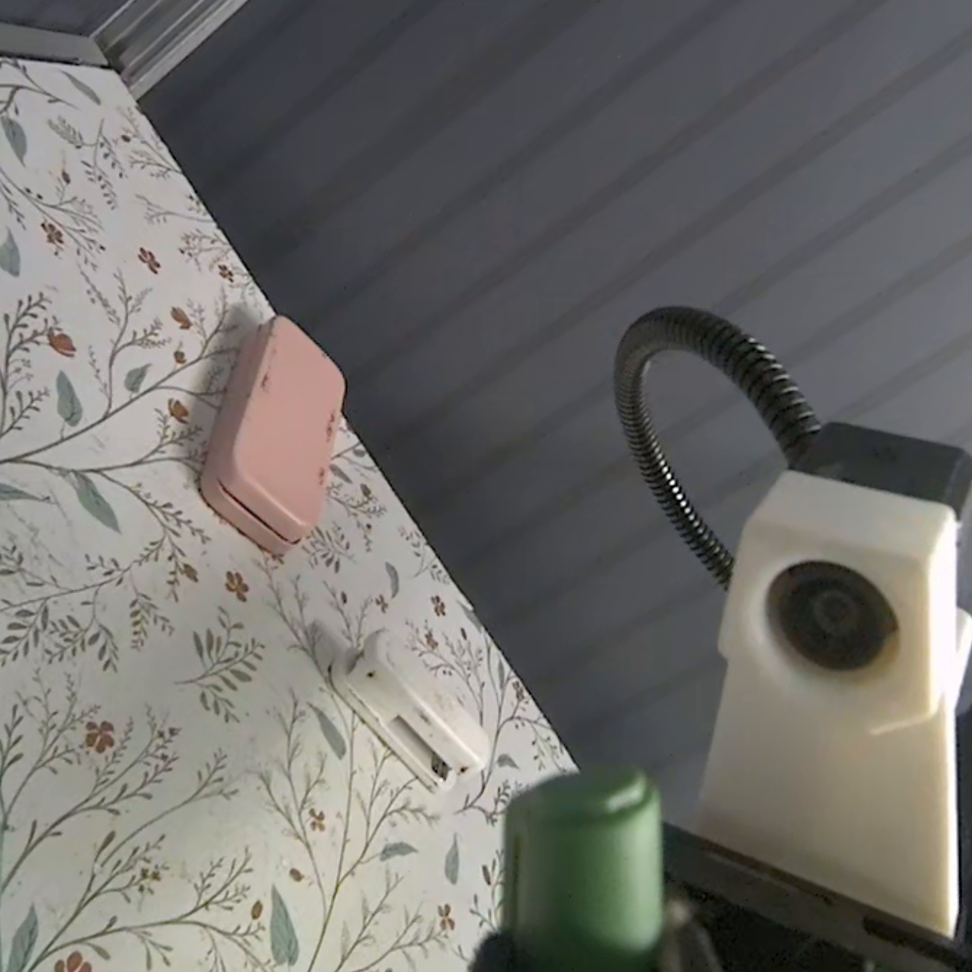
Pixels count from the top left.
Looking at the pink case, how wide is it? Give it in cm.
7.3 cm
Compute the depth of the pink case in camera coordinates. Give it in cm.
56.0 cm
